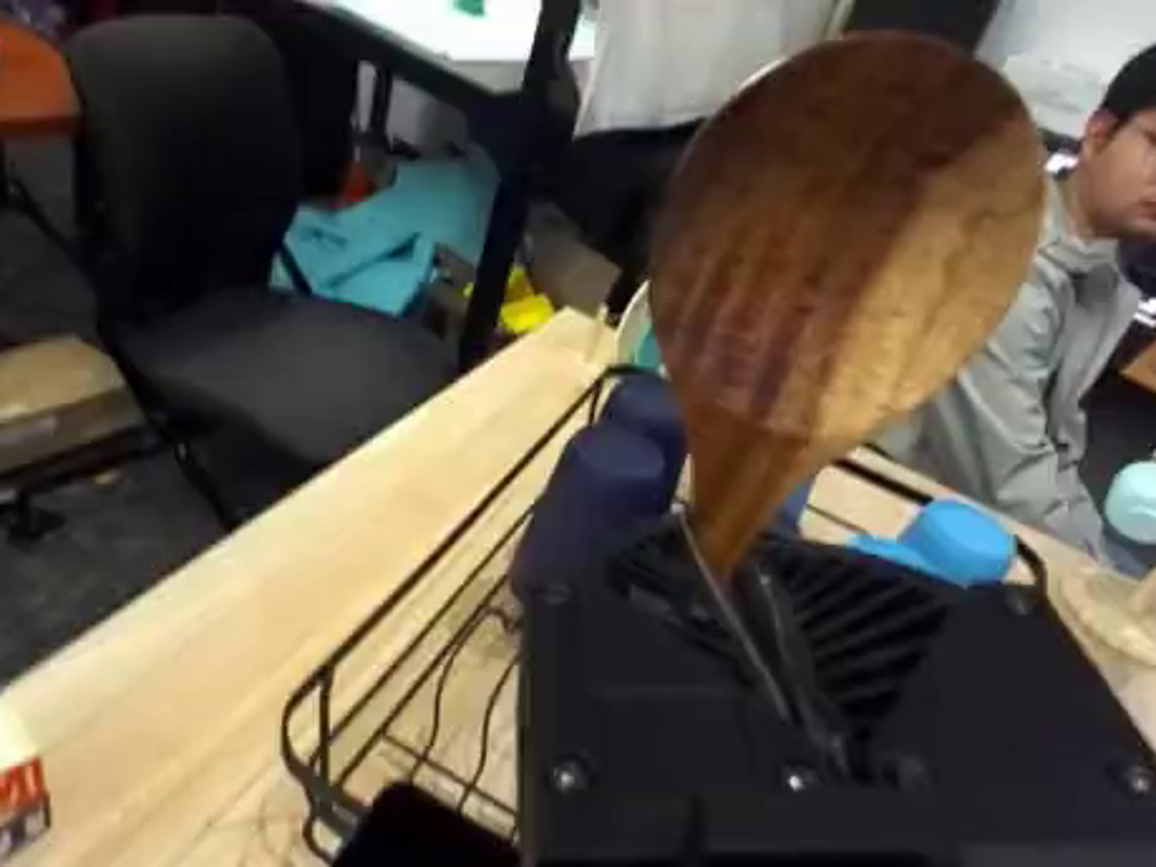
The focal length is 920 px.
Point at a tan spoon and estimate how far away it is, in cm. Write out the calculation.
Location: (844, 253)
Edge pixels: (693, 141), (926, 400)
Size in pixels = sqrt((926 - 693)**2 + (400 - 141)**2) = 348 px
Physical size ~ 6.9 cm
Depth = focal length * physical size / size in pixels = 920 * 6.9 / 348 = 18.2 cm
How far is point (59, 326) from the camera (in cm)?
219.2
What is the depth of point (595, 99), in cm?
147.4
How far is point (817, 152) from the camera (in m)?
0.18
